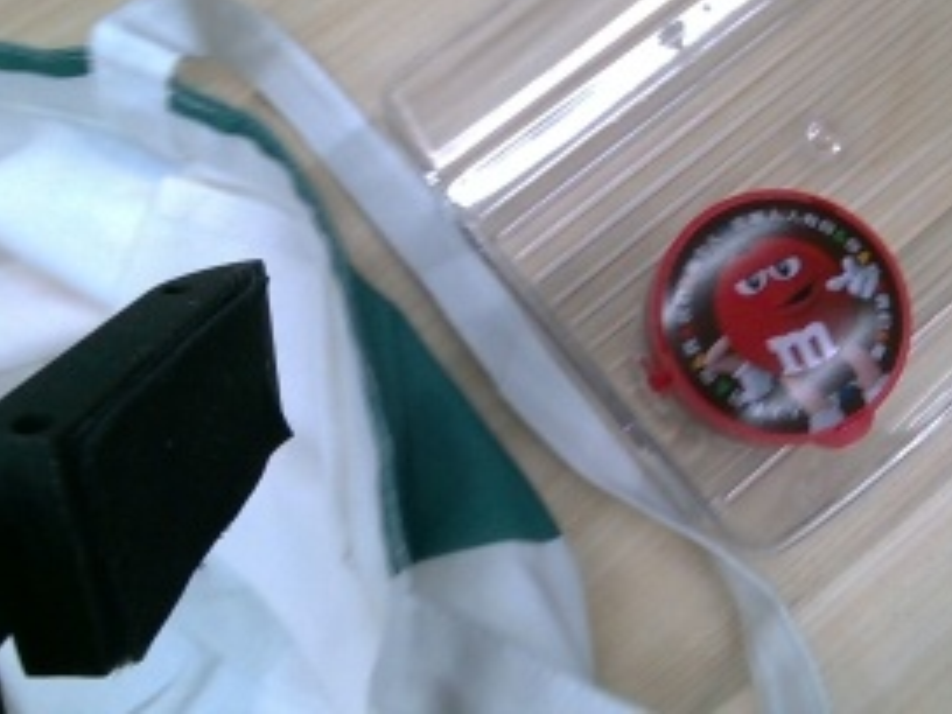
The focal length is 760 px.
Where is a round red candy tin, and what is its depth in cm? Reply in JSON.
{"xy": [782, 313], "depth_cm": 18.7}
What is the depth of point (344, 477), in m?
0.198
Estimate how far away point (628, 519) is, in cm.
25.8
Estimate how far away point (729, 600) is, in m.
0.253
